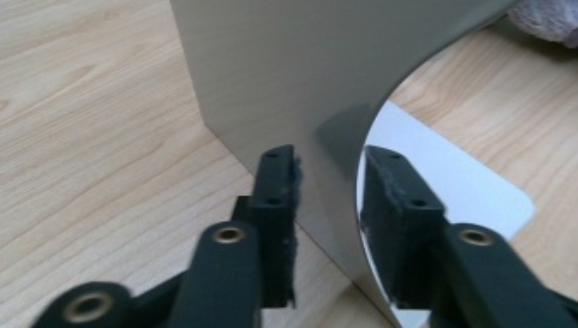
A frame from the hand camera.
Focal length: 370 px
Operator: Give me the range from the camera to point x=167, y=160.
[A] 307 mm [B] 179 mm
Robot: [B] 179 mm
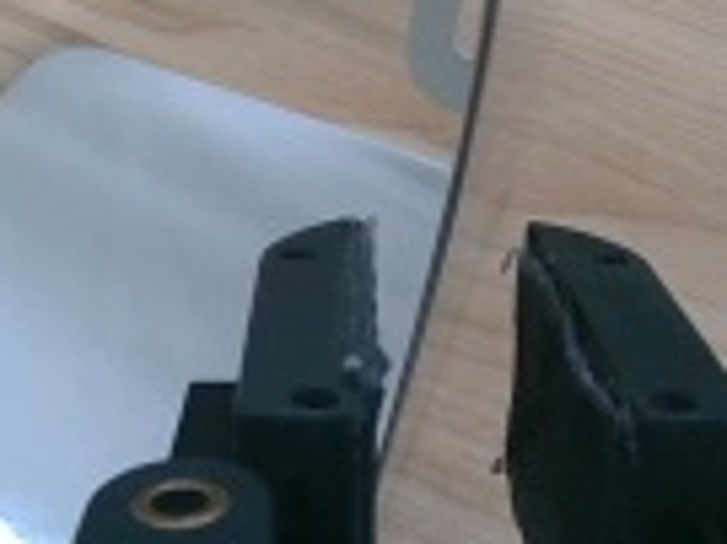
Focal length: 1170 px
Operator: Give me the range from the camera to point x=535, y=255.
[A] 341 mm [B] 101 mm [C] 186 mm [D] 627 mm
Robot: [B] 101 mm
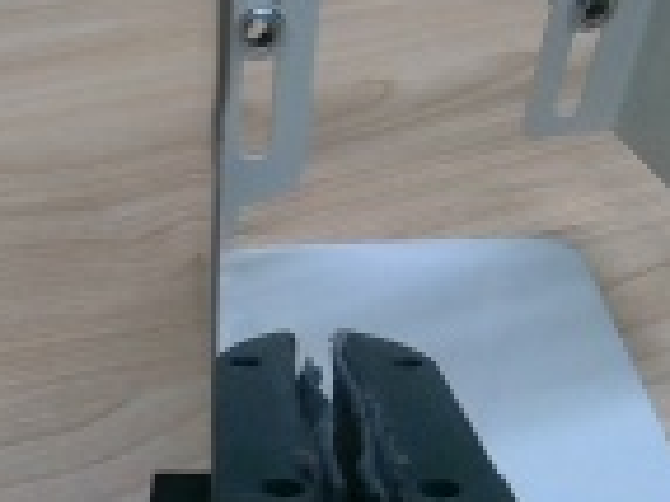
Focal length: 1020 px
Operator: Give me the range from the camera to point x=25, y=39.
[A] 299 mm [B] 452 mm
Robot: [A] 299 mm
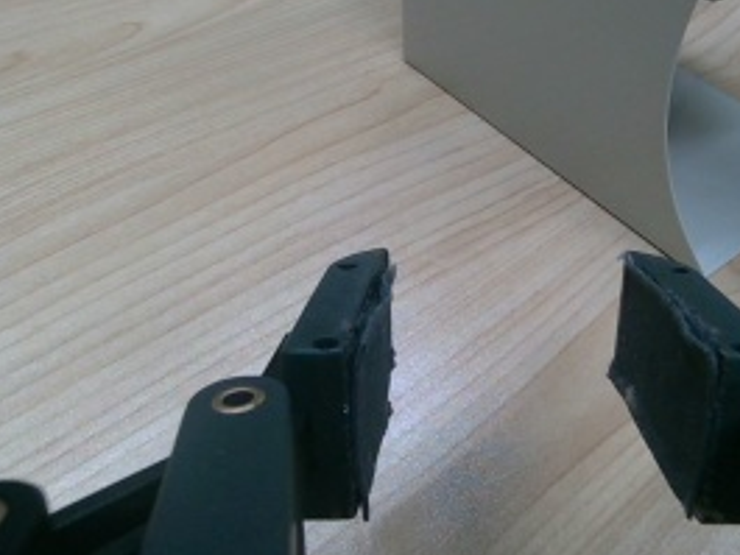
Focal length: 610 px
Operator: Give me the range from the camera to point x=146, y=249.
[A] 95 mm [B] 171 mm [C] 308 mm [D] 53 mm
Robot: [B] 171 mm
